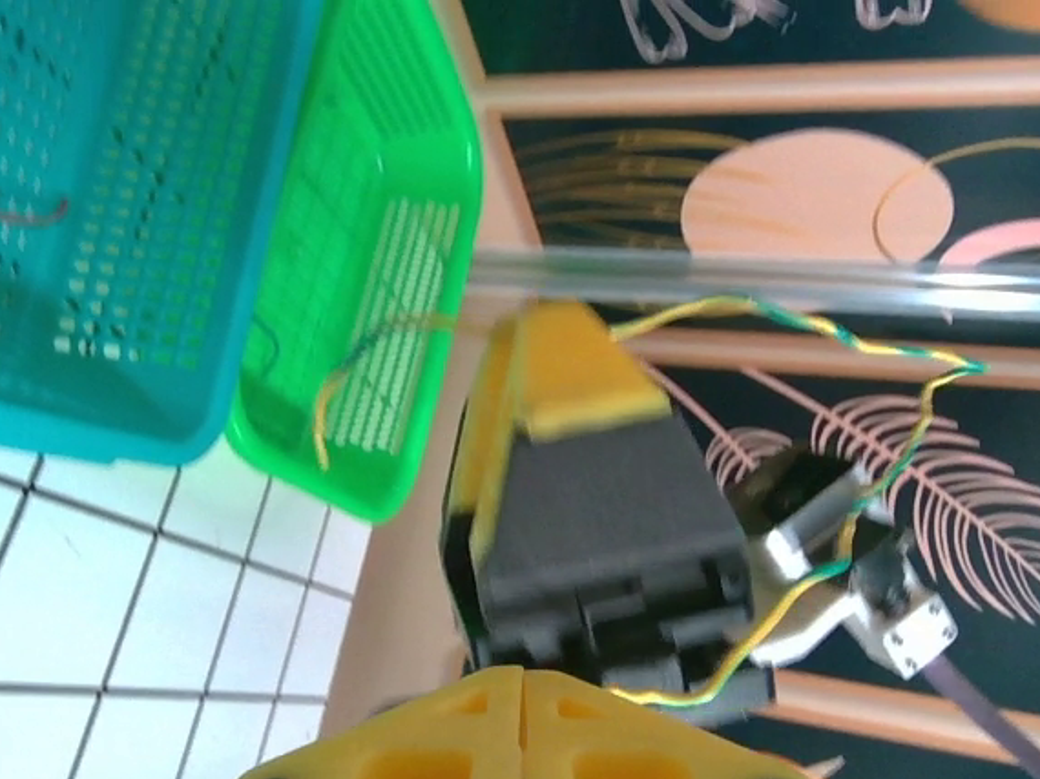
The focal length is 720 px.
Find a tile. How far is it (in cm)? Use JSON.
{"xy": [52, 617], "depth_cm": 39.9}
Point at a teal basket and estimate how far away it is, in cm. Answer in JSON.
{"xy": [112, 134], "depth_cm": 38.2}
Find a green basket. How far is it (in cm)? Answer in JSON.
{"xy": [373, 238], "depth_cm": 66.5}
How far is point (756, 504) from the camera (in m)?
0.230
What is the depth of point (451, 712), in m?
0.078
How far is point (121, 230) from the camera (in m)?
0.373
